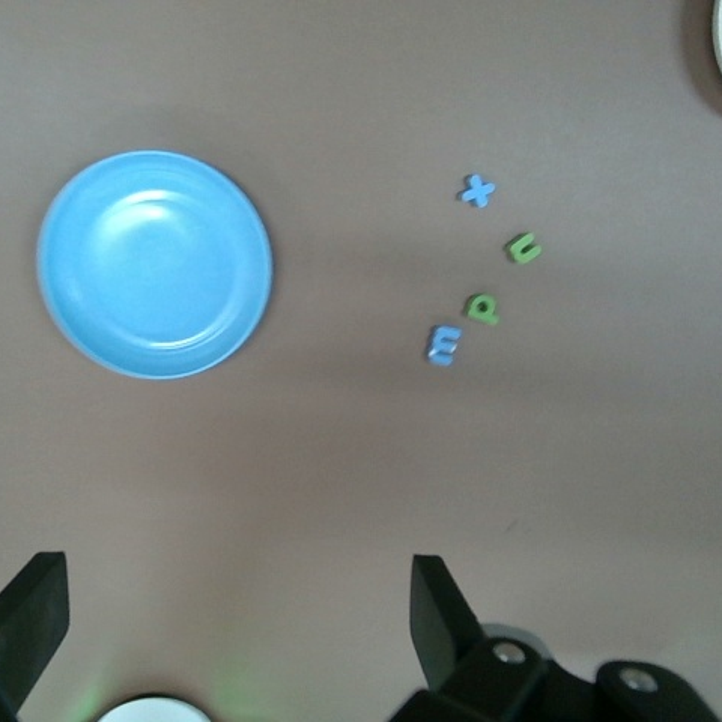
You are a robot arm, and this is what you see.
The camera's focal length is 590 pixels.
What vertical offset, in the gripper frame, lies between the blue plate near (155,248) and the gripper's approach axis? 14 centimetres up
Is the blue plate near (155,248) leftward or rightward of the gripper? left
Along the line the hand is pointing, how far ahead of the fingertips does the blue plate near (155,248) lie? 37 centimetres
